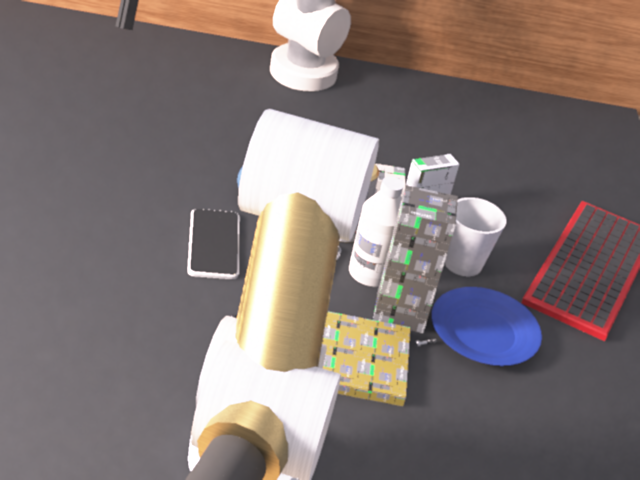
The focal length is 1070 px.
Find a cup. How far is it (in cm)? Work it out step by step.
Location: (472, 243)
Edges: (467, 275), (484, 200)
Span in pixels = sqrt((484 - 467)^2 + (275 - 200)^2) = 77 px
Actual span ≈ 11.5 cm
Distance from the camera = focal length * actual span / span in pixels = 1070 * 11.5 / 77 = 159.8 cm
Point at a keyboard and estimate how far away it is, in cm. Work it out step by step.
Location: (588, 271)
Edges: (552, 250), (629, 287)
Span in pixels = sqrt((629 - 552)^2 + (287 - 250)^2) = 85 px
Actual span ≈ 12.8 cm
Distance from the camera = focal length * actual span / span in pixels = 1070 * 12.8 / 85 = 161.1 cm
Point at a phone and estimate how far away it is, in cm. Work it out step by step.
Location: (214, 244)
Edges: (190, 242), (238, 245)
Span in pixels = sqrt((238 - 190)^2 + (245 - 242)^2) = 48 px
Actual span ≈ 7.0 cm
Distance from the camera = focal length * actual span / span in pixels = 1070 * 7.0 / 48 = 156.0 cm
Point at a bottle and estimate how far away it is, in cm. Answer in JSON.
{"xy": [376, 232], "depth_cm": 150.3}
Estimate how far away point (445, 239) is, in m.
1.397
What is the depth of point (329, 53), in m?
1.932
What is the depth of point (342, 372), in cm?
139.5
